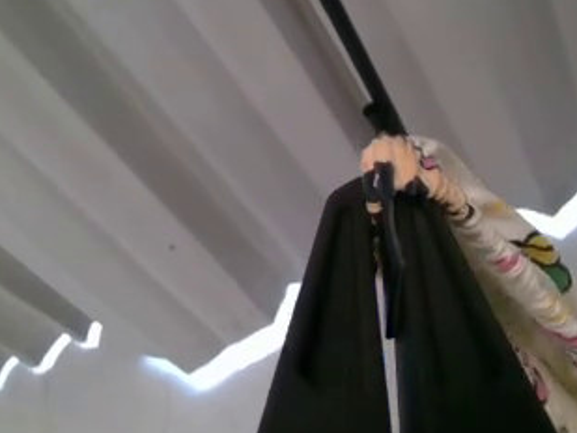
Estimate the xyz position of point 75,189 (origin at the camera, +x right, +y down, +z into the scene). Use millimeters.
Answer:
(-426, -54, 1248)

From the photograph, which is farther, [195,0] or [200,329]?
[200,329]

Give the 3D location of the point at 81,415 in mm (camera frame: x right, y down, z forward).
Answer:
(-562, 544, 1685)

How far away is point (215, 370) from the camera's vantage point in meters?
1.55

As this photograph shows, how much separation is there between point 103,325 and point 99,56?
2.510 ft

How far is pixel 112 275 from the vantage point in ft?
4.75

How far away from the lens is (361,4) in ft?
3.27

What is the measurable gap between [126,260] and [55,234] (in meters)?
0.16

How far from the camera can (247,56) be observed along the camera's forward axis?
1081 millimetres

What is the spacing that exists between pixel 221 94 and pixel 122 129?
0.20m

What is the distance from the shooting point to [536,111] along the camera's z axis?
1166mm

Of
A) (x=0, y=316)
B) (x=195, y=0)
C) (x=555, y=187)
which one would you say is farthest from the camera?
(x=0, y=316)

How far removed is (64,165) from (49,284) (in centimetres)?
40.7

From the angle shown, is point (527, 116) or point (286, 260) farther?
point (286, 260)

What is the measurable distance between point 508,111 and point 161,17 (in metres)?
0.67

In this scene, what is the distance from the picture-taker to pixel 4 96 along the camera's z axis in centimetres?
108.3

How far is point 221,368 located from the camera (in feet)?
5.07

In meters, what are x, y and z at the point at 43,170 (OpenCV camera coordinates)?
(-0.476, -0.089, 1.212)

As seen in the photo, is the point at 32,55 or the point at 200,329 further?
the point at 200,329

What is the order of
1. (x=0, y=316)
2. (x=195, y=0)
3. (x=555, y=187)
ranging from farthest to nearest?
1. (x=0, y=316)
2. (x=555, y=187)
3. (x=195, y=0)

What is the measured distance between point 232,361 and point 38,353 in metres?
0.65

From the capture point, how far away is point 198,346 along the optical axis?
5.280 feet

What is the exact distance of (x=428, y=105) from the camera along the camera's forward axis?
1.14m
